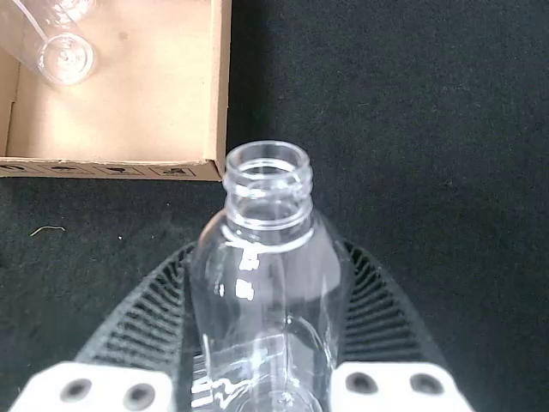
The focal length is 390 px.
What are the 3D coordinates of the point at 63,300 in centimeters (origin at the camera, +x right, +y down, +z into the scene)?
(-13.2, 6.4, 25.0)

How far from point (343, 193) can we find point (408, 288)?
72 millimetres

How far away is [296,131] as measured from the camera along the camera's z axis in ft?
0.87

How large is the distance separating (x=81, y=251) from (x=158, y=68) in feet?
0.45

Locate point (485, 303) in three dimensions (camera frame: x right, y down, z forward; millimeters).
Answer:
(135, 64, 245)

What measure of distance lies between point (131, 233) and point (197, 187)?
52 mm

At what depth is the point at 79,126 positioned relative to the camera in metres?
0.27

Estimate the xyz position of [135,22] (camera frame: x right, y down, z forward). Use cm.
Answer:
(-9.8, -13.0, 28.4)

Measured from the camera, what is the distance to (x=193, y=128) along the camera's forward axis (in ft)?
0.88

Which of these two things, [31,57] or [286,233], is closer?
[286,233]

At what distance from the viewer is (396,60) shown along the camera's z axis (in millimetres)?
273

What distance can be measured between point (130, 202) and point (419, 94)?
0.21 metres

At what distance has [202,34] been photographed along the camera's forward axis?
11.08 inches

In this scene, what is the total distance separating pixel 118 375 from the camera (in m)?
0.08

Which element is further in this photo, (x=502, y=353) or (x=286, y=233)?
(x=502, y=353)

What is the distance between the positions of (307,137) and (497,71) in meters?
0.14

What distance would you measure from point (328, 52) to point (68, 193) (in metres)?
0.20

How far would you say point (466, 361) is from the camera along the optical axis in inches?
9.42

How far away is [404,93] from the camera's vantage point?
26.8 cm

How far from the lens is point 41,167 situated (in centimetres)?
23.3

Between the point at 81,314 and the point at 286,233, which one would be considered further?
the point at 81,314
